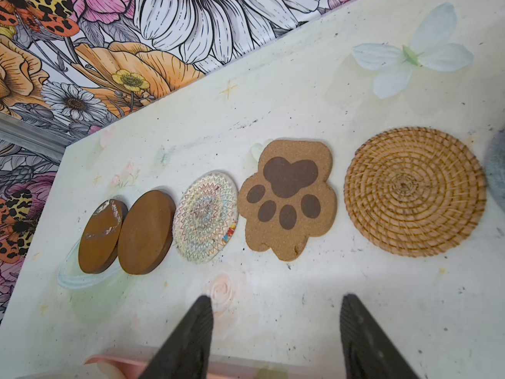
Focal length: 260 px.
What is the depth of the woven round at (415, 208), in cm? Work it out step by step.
Actual size ~ 10.4 cm
Edges: (415, 127), (415, 256)
Size in pixels = 256 - 127 = 129 px
Depth = focal length * actual size / size in pixels = 260 * 10.4 / 129 = 21.0 cm
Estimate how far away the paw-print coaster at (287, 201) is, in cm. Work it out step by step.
Actual size ~ 12.3 cm
Edges: (286, 140), (286, 260)
Size in pixels = 260 - 140 = 120 px
Depth = focal length * actual size / size in pixels = 260 * 12.3 / 120 = 26.6 cm
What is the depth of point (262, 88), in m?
0.366
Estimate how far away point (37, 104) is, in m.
0.568
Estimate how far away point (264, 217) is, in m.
0.279
